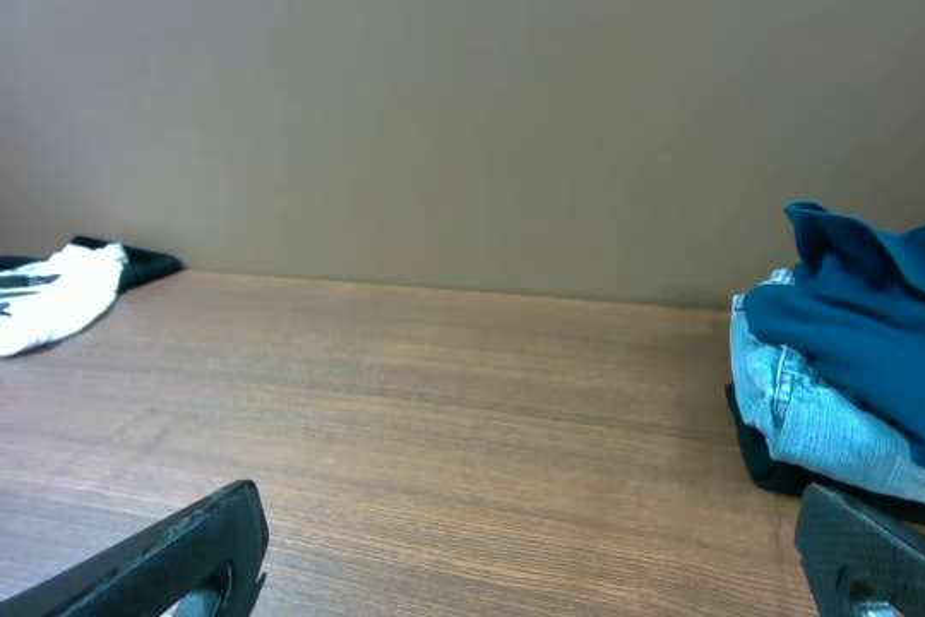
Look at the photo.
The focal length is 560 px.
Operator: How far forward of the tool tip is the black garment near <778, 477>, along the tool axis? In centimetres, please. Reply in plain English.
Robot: Ignoring sideways offset, the black garment near <778, 477> is ahead of the fingertips along the tool axis by 20.5 cm.
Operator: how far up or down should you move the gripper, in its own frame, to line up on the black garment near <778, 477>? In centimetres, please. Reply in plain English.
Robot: The up/down offset of the black garment near <778, 477> from the tool axis, in the end effector's frame, is 17.4 cm down.
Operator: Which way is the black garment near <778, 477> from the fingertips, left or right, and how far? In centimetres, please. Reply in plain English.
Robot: Measured sideways from the fingers, the position of the black garment near <778, 477> is 14.8 cm right.
